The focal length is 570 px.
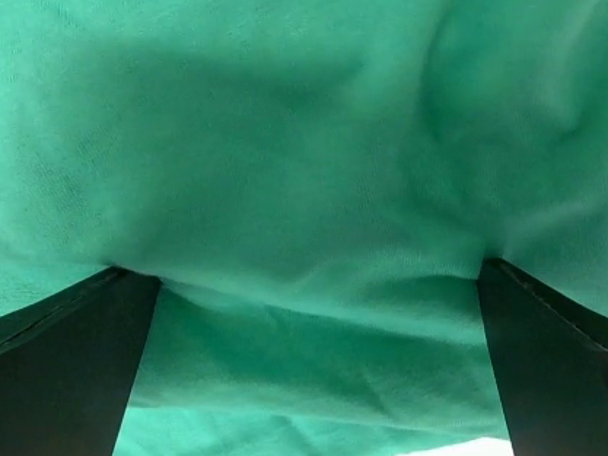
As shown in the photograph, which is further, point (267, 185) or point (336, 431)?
point (336, 431)

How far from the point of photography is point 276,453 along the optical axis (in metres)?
0.174

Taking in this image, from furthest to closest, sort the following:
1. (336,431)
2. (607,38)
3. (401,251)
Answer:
(336,431) > (401,251) > (607,38)

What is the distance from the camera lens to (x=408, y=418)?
0.511 feet

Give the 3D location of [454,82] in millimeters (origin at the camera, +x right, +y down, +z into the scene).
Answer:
(33, -32, 122)

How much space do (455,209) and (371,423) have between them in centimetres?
6.6

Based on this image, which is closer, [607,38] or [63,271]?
[607,38]

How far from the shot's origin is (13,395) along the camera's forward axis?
90mm

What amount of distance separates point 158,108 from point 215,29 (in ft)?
0.072

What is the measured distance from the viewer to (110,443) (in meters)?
0.127

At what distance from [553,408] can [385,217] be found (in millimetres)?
55

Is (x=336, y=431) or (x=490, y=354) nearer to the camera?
(x=490, y=354)

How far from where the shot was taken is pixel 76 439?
111 mm

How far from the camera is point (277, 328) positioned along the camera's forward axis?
0.156 meters

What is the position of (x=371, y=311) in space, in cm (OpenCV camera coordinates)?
(1.7, 2.1, 14.6)

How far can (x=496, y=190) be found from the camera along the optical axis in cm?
13.1

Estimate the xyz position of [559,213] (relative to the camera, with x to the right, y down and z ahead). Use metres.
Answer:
(0.060, -0.003, 0.131)

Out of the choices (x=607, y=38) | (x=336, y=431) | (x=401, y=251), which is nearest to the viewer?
(x=607, y=38)

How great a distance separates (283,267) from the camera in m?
0.138

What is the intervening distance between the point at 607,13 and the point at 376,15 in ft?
0.158

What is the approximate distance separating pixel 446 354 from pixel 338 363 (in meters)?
0.029

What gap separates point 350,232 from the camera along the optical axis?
136 millimetres

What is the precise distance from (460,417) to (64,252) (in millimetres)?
110
